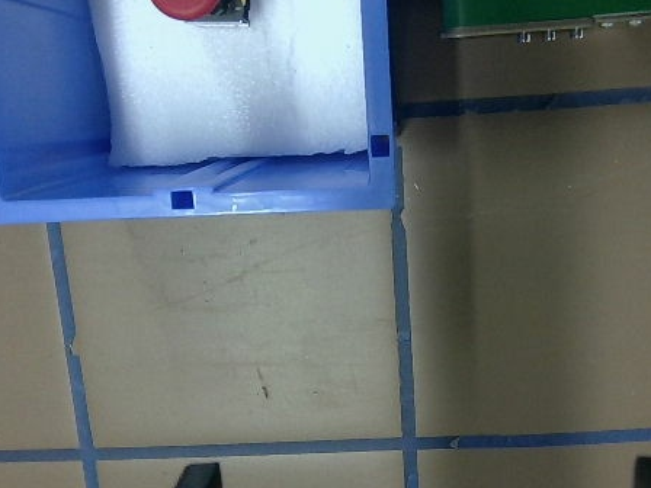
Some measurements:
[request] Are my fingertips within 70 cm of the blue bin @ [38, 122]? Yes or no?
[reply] yes
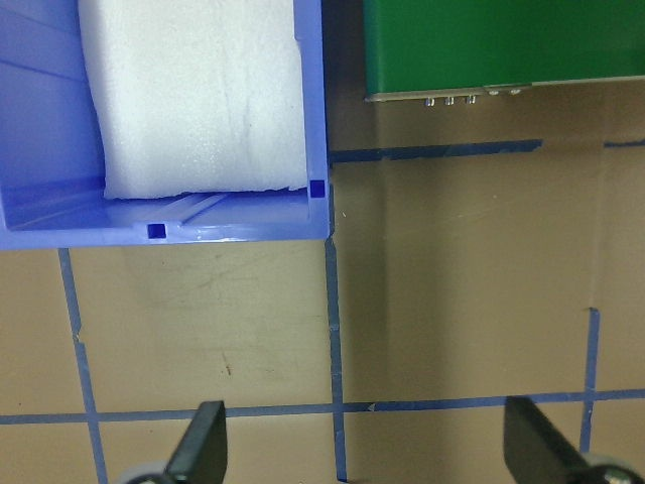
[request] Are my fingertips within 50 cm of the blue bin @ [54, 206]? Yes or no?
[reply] yes
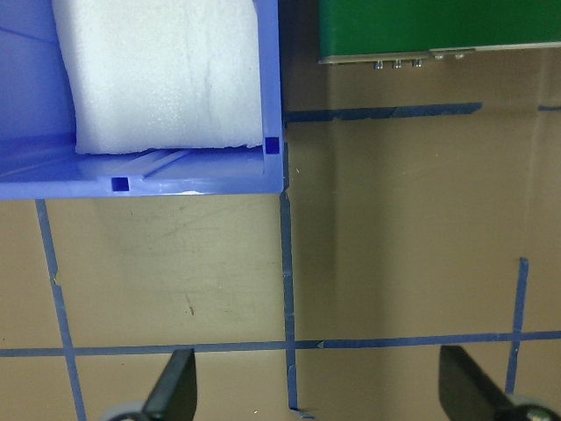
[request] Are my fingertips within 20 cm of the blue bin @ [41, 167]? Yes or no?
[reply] no
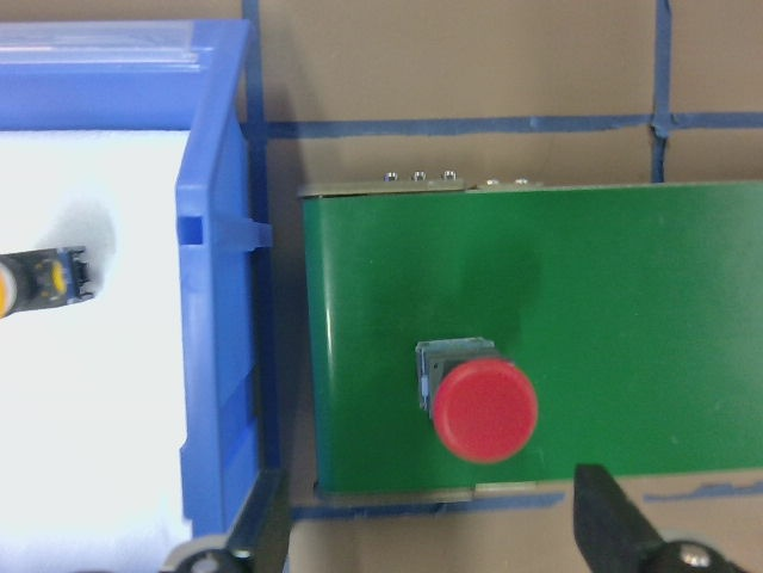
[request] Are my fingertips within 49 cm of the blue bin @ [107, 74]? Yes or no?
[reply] yes
